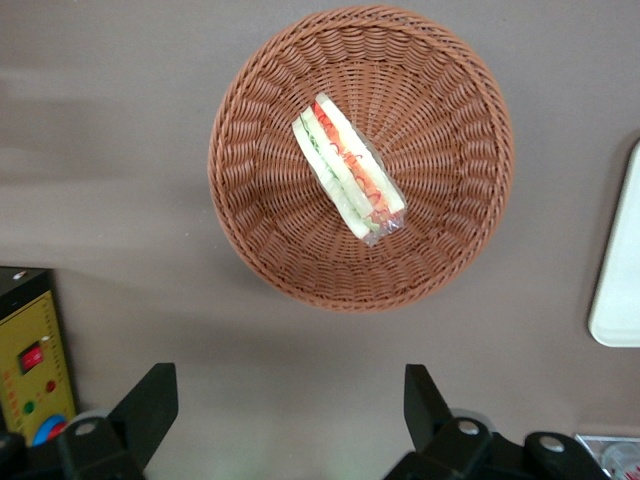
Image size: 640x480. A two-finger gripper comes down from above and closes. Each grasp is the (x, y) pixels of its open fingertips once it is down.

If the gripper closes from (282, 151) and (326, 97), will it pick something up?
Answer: No

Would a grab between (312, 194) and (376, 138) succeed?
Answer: Yes

